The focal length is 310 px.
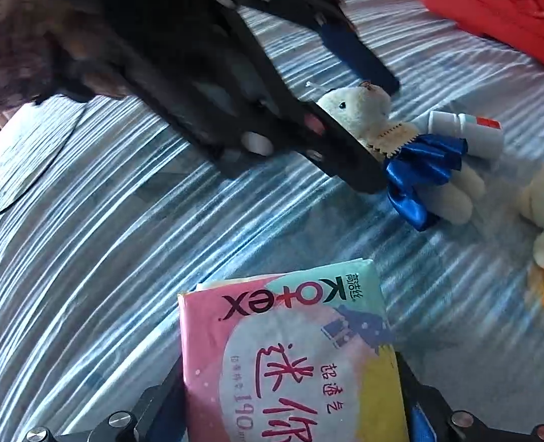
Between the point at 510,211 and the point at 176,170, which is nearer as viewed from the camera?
the point at 510,211

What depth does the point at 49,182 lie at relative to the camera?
0.259m

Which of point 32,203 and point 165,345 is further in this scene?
point 32,203

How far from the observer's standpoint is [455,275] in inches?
5.38

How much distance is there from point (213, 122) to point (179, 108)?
0.040ft

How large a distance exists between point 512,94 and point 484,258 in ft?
0.644

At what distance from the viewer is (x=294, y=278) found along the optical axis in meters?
0.100

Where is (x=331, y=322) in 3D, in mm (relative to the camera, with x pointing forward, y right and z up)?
(90, 18, -30)

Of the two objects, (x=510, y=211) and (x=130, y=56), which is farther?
(x=510, y=211)

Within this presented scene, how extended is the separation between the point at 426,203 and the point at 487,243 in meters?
0.047

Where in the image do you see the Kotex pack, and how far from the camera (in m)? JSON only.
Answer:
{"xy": [293, 383], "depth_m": 0.081}

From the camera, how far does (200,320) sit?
0.318ft

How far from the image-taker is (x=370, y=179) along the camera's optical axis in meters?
0.131

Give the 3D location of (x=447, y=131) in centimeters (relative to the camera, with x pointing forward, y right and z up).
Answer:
(16.9, 10.7, 6.1)

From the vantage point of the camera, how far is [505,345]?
11.0 centimetres

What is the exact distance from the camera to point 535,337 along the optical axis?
4.24 inches

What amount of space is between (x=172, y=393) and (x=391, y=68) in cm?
28.9

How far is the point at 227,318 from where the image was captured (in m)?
0.096
